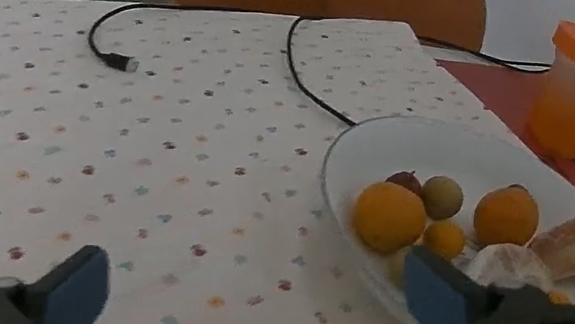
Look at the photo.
If the camera were level and pointing due south, would the round white plate at [378, 148] be toward the west or east?
1: east
2: west
=> 2: west
Suppose a fan blew on the smooth yellow-orange fruit at [390, 217] from the side that faces away from the centre of the picture. Which way would it get pushed, left or right?
1: right
2: left
=> 2: left
